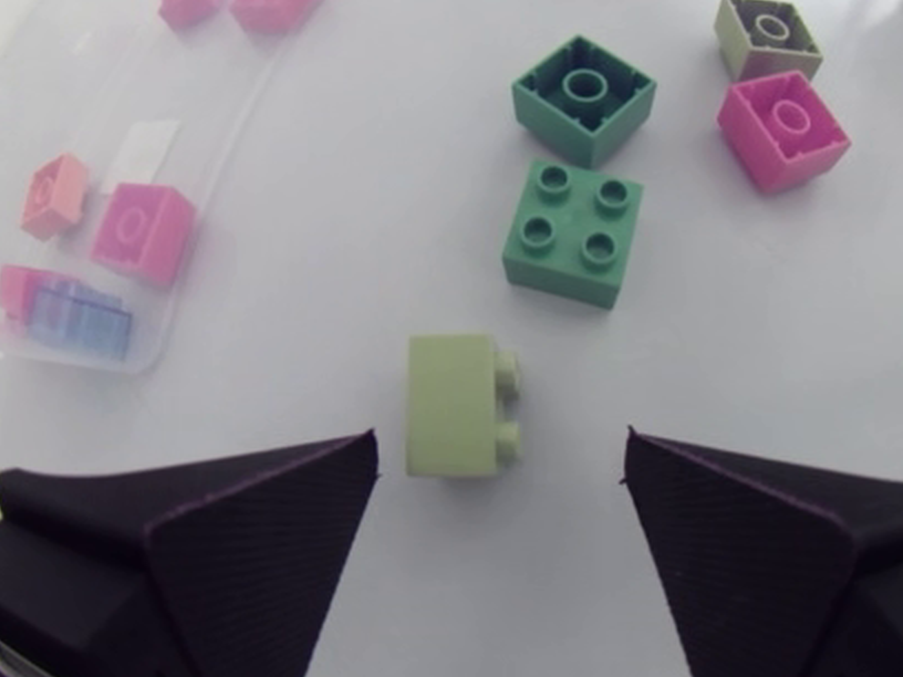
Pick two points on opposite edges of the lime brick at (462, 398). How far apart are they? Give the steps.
Physical size: about 3.1 cm
Opposite edges: (462, 335), (462, 476)
Size in the image = 476 - 335 = 141 px
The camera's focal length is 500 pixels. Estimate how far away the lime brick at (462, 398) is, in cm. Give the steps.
Distance = focal length * physical size / size in the image = 500 * 3.1 / 141 = 11.0 cm
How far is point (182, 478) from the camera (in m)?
0.058
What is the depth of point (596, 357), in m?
0.136
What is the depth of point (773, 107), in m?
0.130
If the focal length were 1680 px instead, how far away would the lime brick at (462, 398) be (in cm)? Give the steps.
Distance = focal length * physical size / size in the image = 1680 * 3.1 / 141 = 36.9 cm
